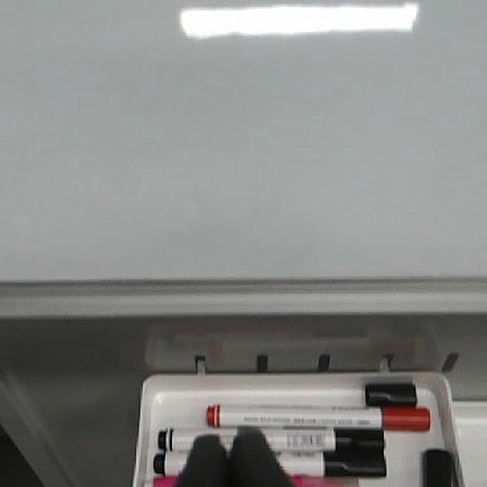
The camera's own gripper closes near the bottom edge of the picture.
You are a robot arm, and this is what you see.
Give the horizontal offset in the image from the fingertips to the white plastic tray seen at (293, 398). Roughly is fine.
Answer: 4 centimeters right.
Is the white plastic tray seen at (293, 398) still farther away than 20 centimeters along the line the tool tip is pointing? Yes or no?
Answer: Yes.
